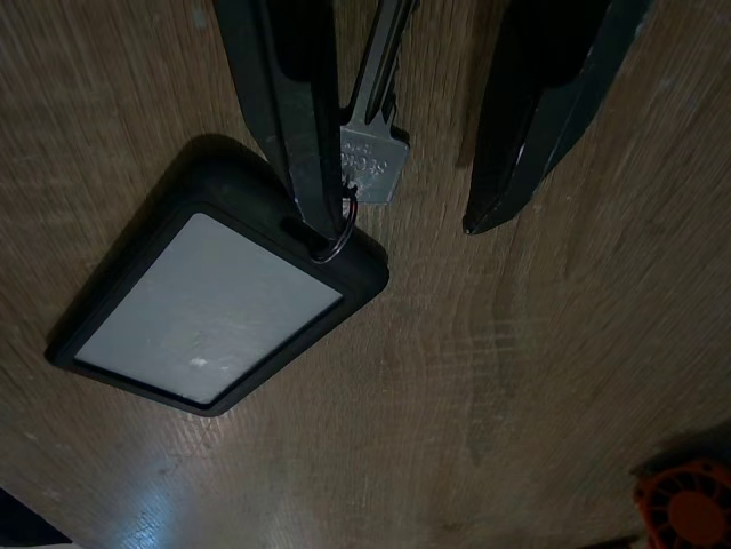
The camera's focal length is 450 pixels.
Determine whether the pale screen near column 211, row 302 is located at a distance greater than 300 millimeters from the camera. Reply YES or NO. NO.
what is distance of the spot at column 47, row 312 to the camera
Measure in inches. 5.6 inches.
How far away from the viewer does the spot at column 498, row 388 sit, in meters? 0.199 meters.
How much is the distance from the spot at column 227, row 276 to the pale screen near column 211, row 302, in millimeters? 13 millimeters.
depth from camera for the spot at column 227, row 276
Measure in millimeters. 133 millimeters.
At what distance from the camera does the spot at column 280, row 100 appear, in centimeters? 6.6 centimeters.
